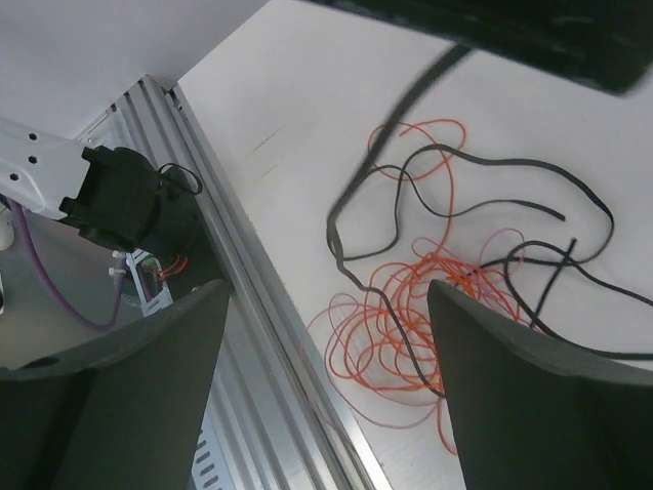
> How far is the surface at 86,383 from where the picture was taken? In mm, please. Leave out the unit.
66
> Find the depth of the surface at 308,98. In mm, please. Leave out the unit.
470
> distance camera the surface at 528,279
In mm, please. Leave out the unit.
313
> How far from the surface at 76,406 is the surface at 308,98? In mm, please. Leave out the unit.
452
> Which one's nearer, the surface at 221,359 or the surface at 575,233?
surface at 575,233
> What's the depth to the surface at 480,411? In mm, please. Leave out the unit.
99
